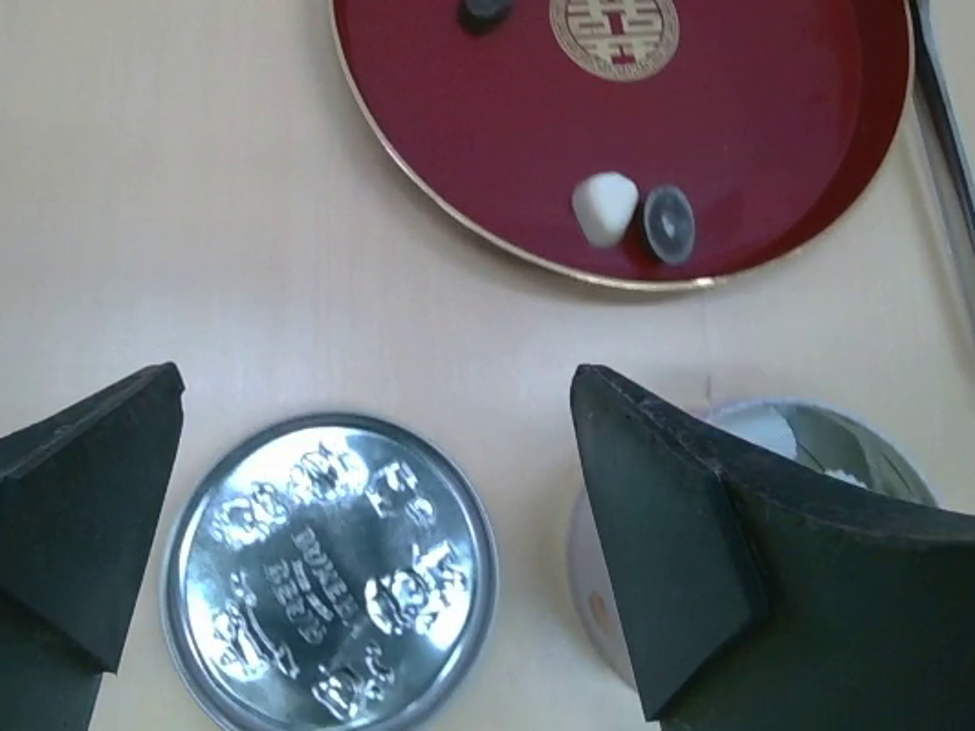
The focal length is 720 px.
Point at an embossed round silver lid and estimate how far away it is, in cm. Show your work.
Location: (332, 570)
Edge pixels: (165, 572), (495, 572)
Size in the image = 495 - 165 = 330 px
Physical size ~ 13.9 cm
Depth = focal length * physical size / size in the image = 720 * 13.9 / 330 = 30.3 cm
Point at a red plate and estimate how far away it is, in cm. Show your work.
Location: (723, 57)
Edge pixels: (347, 70), (909, 70)
Size in the image = 909 - 347 = 562 px
Physical size ~ 28.7 cm
Depth = focal length * physical size / size in the image = 720 * 28.7 / 562 = 36.8 cm
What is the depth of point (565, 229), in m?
0.345
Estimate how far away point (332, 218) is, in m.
0.338
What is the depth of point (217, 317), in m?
0.323
